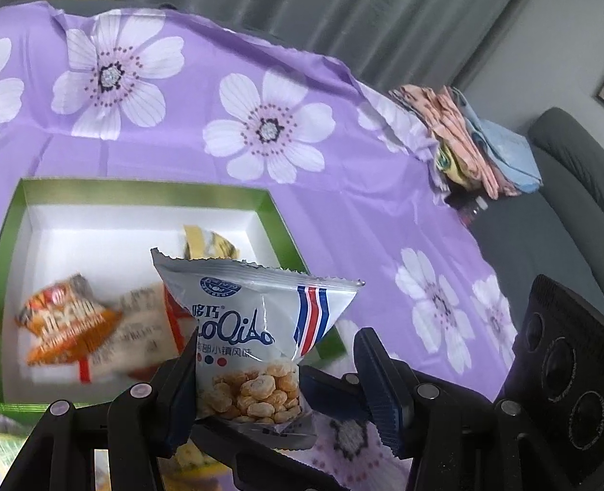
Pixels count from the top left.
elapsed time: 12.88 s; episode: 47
What's the camera's distance to the spot at pixel (128,411)? No need to be exact.
59 millimeters.

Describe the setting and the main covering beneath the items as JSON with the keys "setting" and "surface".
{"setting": "indoor room with a dark sofa", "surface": "purple cloth with white flowers"}

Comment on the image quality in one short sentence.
The image is a little soft and grainy, but the main objects are clear enough to make out.

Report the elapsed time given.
12.88 s

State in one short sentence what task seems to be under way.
A gripper seems to be moving a snack packet into or out of a box.

From the camera's point of view, is the orange packet at (67,323) or the green box at (274,216) farther away?
The green box.

